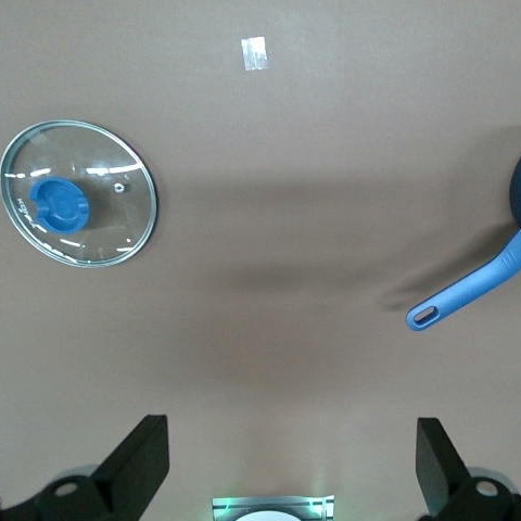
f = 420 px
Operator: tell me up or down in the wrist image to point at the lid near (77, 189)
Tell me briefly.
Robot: Should be up.
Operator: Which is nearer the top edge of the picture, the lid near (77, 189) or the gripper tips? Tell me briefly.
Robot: The lid near (77, 189) is closer to the top edge than the gripper tips.
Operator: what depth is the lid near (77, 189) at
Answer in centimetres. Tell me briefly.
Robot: Maybe 43.2 cm.
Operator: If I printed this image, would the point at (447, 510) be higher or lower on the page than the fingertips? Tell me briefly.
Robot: The point at (447, 510) is lower in the image.
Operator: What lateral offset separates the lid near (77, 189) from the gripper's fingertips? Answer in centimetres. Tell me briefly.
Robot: It comes to 24.2 cm to the left.
